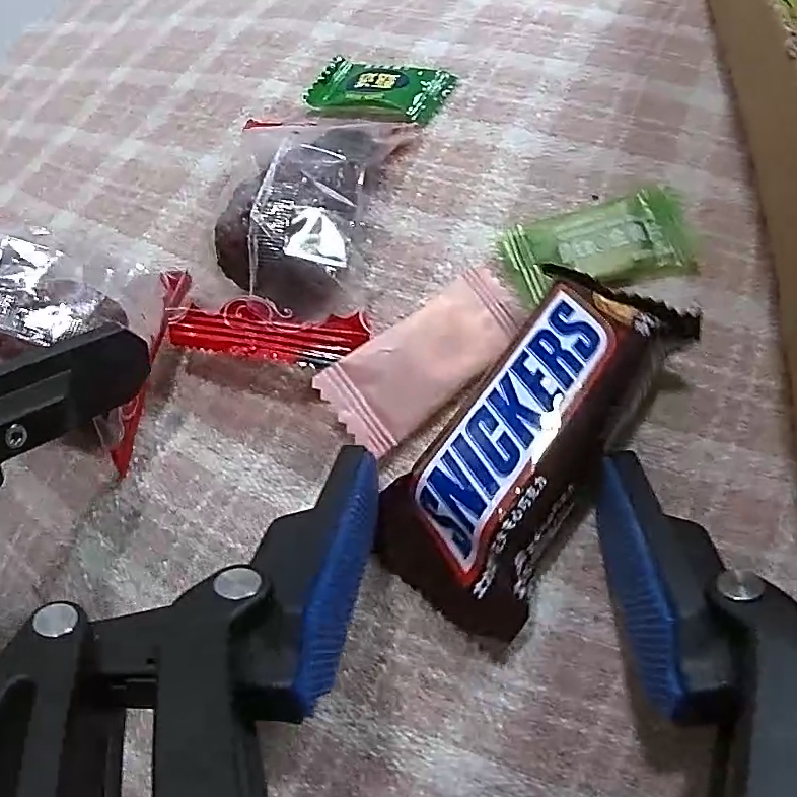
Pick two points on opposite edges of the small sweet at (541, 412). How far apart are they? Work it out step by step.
Actual size ≈ 7.2 cm
Edges: (428, 600), (614, 291)
Size in the image = √((614 − 428)² + (600 − 291)²) = 361 px
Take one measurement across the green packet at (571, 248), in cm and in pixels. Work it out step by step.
Actual size ≈ 4.8 cm
Edges: (504, 262), (687, 225)
Size in the image = √((687 − 504)² + (262 − 225)²) = 187 px
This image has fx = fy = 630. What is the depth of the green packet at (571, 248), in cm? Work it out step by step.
Depth = focal length × actual size ÷ size in the image = 630 × 4.8 ÷ 187 = 16.2 cm
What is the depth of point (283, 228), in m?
0.14
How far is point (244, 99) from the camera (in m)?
0.20
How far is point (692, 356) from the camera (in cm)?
13.6
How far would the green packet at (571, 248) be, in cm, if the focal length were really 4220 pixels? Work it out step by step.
Depth = focal length × actual size ÷ size in the image = 4220 × 4.8 ÷ 187 = 108.3 cm
